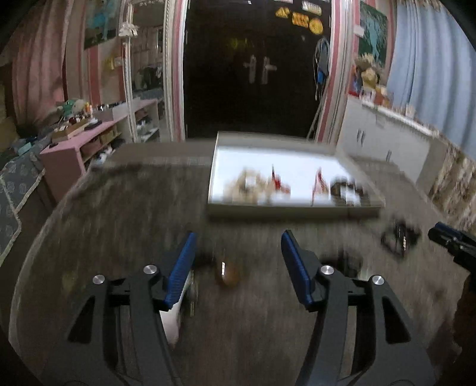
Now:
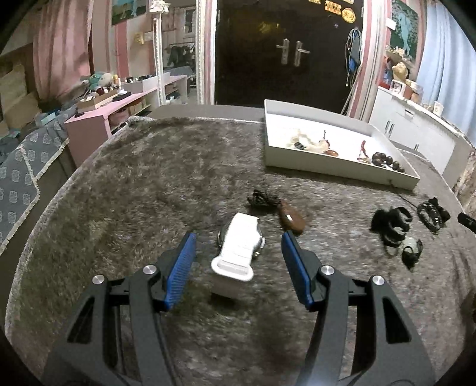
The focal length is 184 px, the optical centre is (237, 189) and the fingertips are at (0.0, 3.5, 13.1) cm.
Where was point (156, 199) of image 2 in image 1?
[111, 257]
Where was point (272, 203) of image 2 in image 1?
[209, 262]
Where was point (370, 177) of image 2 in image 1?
[323, 213]
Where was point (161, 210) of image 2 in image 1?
[115, 268]
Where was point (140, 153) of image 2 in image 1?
[98, 206]
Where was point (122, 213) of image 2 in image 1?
[85, 269]
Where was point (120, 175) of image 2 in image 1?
[83, 229]
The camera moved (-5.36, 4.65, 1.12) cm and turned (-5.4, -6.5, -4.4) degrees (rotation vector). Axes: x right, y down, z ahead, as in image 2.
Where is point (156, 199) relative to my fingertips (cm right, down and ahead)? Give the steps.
In image 1: (111, 257)
Lens distortion: too large to triangulate
Depth ≈ 20.0 cm
Right of the camera ≈ -9.5 cm
Down from the camera ≈ 1.1 cm
From the fingertips = (right, down, depth) − fingertips = (-9.5, 1.1, 20.0) − (0.0, 3.5, 13.1) = (-9.5, -2.4, 6.9) cm
Between the fingers? no
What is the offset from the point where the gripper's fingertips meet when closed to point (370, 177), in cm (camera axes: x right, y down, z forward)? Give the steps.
In image 1: (323, 213)
Lens distortion: too large to triangulate
Depth ≈ 24.8 cm
Right of the camera ≈ 22.1 cm
Down from the camera ≈ -2.1 cm
From the fingertips = (right, down, depth) − fingertips = (22.1, -2.1, 24.8) − (0.0, 3.5, 13.1) = (22.1, -5.6, 11.7) cm
Between the fingers? no
